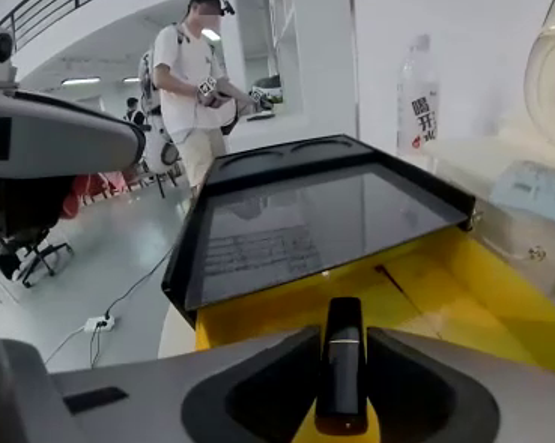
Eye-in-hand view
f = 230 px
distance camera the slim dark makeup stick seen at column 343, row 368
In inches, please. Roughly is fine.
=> ~4 inches
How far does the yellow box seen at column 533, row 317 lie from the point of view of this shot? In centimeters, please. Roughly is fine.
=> ~8 centimeters
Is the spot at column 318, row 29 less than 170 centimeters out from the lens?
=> yes
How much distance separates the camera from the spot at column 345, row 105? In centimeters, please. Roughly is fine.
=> ~95 centimeters
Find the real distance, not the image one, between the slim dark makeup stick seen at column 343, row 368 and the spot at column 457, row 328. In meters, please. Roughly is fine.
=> ~0.09 meters
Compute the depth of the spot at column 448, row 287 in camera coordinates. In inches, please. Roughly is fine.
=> ~6 inches
